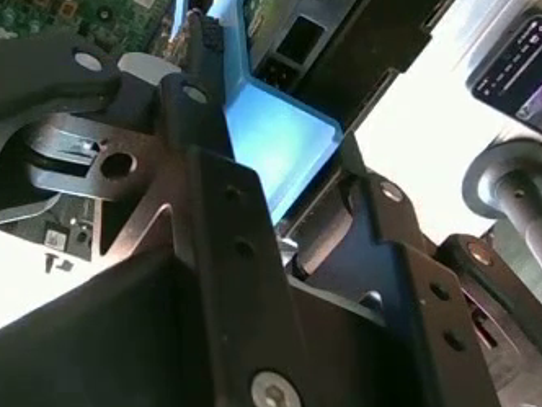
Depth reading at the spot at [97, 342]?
approximately 2.7 in
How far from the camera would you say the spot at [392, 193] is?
approximately 5.0 in
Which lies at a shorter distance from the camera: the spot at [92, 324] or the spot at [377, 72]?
the spot at [92, 324]
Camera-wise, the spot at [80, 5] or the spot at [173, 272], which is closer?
the spot at [173, 272]
